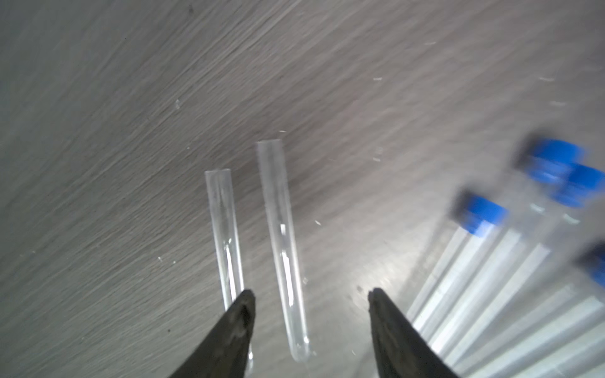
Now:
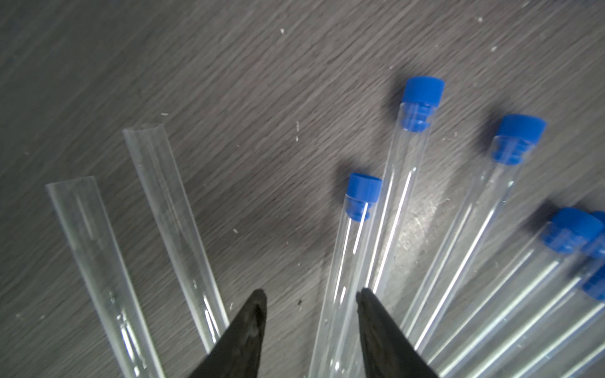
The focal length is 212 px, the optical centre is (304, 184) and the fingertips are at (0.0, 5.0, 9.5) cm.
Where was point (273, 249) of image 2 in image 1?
[345, 243]
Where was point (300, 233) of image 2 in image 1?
[369, 234]
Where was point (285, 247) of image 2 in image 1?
[355, 243]
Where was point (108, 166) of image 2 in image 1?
[238, 163]
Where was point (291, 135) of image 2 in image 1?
[373, 156]
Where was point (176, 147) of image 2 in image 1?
[286, 156]
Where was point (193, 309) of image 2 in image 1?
[279, 276]
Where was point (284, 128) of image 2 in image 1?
[370, 151]
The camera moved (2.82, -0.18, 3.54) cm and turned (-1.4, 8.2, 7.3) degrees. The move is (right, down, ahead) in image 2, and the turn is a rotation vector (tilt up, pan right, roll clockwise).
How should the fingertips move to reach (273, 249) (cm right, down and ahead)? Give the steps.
Match in image 1: (345, 243)
Lens distortion: small
Corrected for the turn = (345, 243) rotated by (1.4, -8.2, -7.3) degrees = (321, 233)
Parallax in x = 321 - 273 = 48 px
Pixels from centre = 321 - 304 = 17 px
Depth = (focal length * move right - pixels from centre * move ahead) / parallax = (212 * 2.82 - 17 * 3.54) / 48 = (597.84 - 60.18) / 48 = 537.66 / 48 = 11.2 cm
Right of the camera: about -1.7 cm
Down from the camera: about 3.2 cm
From the fingertips = (right, down, depth) - fingertips = (-1.7, 3.2, 11.2) - (0.0, 5.0, 9.5) = (-1.7, -1.8, 1.7) cm
If I closed now, would that point be between the fingertips? no
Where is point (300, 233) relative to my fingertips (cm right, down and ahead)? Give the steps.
Match in image 1: (369, 234)
Lens distortion: small
Corrected for the turn = (369, 234) rotated by (1.4, -8.2, -7.3) degrees = (342, 221)
Parallax in x = 342 - 300 = 42 px
Pixels from centre = 342 - 304 = 38 px
Depth = (focal length * move right - pixels from centre * move ahead) / parallax = (212 * 2.82 - 38 * 3.54) / 42 = (597.84 - 134.52) / 42 = 463.32 / 42 = 11.0 cm
Right of the camera = (x - centre x) * depth / focal length = (300 - 304) * 11.0 / 212 = -0.2 cm
Down from the camera = (y - centre y) * depth / focal length = (233 - 184) * 11.0 / 212 = 2.5 cm
From the fingertips = (right, down, depth) - fingertips = (-0.2, 2.5, 11.0) - (0.0, 5.0, 9.5) = (-0.2, -2.5, 1.5) cm
If I closed now, would that point be between the fingertips? no
